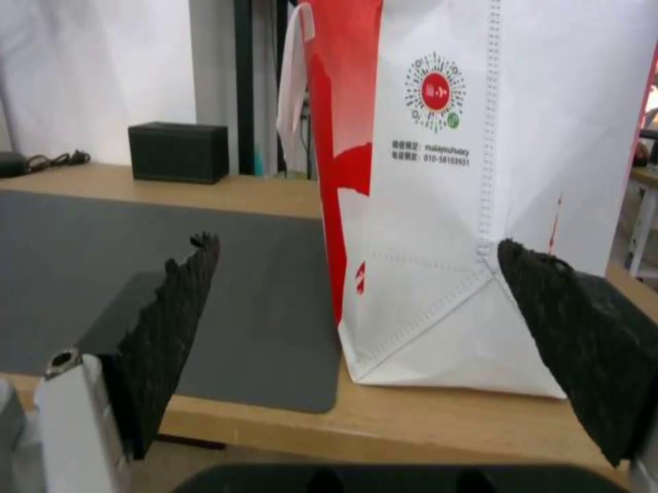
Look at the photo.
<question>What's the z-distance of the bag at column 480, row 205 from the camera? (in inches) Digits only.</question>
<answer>10.0</answer>
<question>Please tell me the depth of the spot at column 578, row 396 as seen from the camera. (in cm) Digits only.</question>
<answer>8.7</answer>
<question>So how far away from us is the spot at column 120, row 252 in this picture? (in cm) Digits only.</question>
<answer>50.7</answer>
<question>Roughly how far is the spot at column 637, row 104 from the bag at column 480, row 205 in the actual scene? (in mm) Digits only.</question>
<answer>119</answer>
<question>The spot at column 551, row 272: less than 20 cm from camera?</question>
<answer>yes</answer>
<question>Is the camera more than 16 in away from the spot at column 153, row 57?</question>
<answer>yes</answer>
